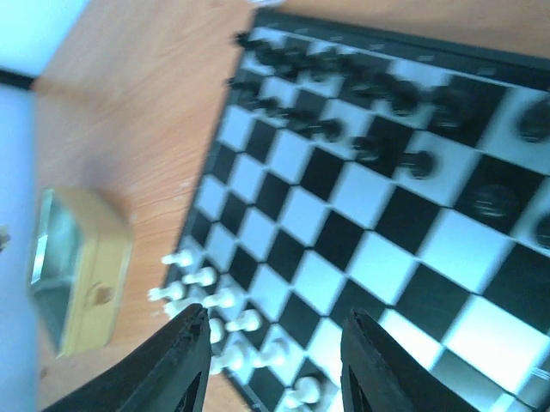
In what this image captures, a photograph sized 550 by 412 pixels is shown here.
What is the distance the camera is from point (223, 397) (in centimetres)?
30.3

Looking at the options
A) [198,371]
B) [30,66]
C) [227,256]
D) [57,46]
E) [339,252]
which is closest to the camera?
[198,371]

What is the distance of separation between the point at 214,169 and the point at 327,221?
0.409 ft

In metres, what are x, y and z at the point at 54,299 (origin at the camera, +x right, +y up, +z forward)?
(-0.343, -0.148, 0.519)

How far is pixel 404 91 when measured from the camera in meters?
0.171

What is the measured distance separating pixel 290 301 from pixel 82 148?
1.566 ft

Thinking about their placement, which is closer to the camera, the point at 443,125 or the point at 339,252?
the point at 443,125

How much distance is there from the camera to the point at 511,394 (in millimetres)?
153

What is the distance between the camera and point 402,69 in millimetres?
190

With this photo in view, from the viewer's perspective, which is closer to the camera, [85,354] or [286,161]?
[286,161]

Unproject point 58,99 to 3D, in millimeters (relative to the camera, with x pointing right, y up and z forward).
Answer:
(-414, 200, 636)

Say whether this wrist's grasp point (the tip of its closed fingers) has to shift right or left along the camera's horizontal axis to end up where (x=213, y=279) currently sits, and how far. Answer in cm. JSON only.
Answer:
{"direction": "left", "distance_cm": 5.4}

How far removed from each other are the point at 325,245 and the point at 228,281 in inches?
3.95

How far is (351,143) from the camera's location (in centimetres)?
19.1

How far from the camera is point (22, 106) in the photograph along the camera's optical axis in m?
0.777

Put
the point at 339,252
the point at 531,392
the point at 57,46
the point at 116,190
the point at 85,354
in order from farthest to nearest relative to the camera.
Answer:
the point at 57,46 → the point at 85,354 → the point at 116,190 → the point at 339,252 → the point at 531,392

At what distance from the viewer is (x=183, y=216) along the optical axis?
0.352m

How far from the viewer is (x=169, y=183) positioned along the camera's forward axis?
372 mm

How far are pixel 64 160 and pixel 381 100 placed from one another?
0.596m

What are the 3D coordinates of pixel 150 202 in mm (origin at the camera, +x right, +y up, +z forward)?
(-146, 2, 397)

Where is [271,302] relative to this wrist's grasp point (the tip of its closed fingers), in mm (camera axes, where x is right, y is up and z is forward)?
(-3, -40, 152)

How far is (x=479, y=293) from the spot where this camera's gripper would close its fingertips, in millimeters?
119

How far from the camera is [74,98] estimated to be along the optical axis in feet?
1.894

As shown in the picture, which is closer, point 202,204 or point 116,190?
point 202,204

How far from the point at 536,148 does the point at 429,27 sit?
0.316 ft

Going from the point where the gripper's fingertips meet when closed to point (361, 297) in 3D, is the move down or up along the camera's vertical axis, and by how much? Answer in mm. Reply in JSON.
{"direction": "down", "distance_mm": 23}

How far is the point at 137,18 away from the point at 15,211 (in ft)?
1.797
